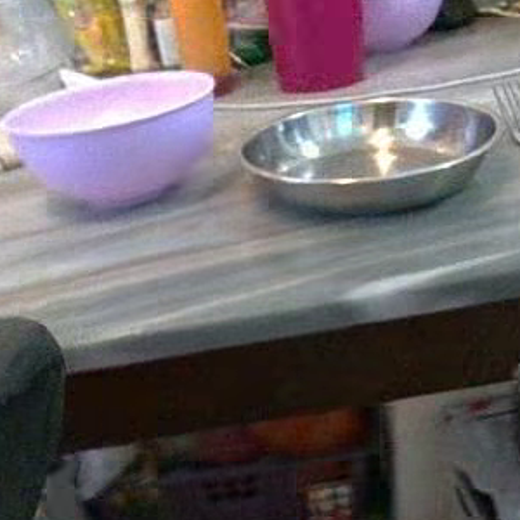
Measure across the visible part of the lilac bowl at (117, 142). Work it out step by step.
Physical size ~ 12.2 cm
Endpoints: (24, 165), (211, 120)
Apparent size = sqrt((211 - 24)**2 + (165 - 120)**2) = 192 px
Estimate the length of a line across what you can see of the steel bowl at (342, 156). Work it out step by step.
Physical size ~ 14.5 cm
Endpoints: (243, 156), (482, 156)
Apparent size = 482 - 243 = 239 px
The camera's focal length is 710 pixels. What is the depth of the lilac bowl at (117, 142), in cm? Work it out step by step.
Distance = focal length * physical size / apparent size = 710 * 12.2 / 192 = 45.1 cm
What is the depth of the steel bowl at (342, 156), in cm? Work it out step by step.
Distance = focal length * physical size / apparent size = 710 * 14.5 / 239 = 43.1 cm
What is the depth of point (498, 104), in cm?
54.0
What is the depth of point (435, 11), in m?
0.765
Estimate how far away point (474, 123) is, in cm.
43.9
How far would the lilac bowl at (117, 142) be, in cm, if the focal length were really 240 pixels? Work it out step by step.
Distance = focal length * physical size / apparent size = 240 * 12.2 / 192 = 15.2 cm
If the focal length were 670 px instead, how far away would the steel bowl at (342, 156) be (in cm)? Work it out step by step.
Distance = focal length * physical size / apparent size = 670 * 14.5 / 239 = 40.6 cm
